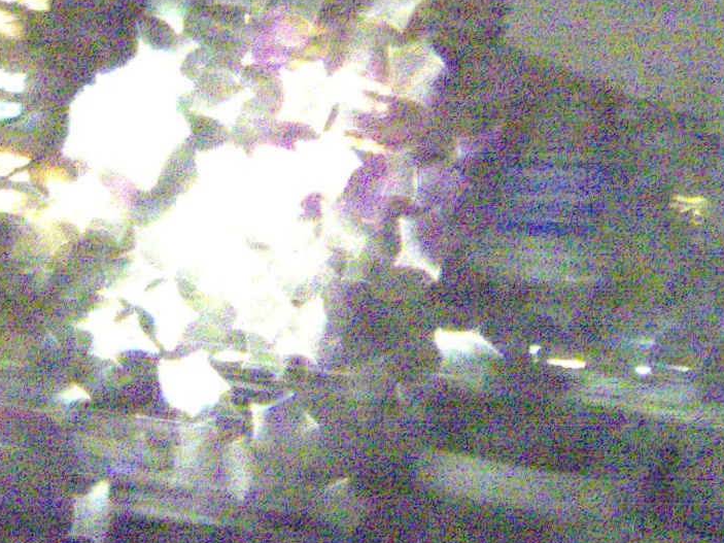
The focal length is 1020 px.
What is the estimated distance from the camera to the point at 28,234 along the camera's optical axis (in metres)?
26.8

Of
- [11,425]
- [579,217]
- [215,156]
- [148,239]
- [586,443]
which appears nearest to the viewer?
[11,425]

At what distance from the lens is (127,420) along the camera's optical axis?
546cm

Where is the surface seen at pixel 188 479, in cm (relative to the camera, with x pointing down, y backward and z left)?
(111, -554, 96)

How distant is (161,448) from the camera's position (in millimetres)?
5526

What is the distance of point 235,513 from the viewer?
562 centimetres

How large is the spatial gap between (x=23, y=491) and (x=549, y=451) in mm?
7414

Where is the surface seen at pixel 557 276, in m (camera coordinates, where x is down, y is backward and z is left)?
(0.05, -8.04, -1.41)

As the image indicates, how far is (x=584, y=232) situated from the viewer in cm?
803

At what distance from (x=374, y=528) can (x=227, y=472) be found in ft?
11.4

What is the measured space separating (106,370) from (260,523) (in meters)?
1.21

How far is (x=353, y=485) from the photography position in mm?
11439

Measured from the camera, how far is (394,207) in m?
9.97

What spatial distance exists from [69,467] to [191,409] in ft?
2.43

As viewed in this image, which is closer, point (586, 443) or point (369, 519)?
point (369, 519)

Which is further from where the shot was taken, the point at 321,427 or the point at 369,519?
the point at 321,427

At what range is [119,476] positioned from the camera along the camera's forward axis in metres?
5.42

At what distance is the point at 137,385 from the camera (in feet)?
18.2

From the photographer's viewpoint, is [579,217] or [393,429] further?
[393,429]

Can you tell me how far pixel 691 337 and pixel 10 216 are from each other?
84.2 ft

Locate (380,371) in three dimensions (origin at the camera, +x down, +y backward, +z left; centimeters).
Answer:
(122, -1306, -20)

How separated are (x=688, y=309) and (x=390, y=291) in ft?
11.6

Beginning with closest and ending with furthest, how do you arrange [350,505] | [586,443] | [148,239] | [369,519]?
[369,519] < [350,505] < [586,443] < [148,239]
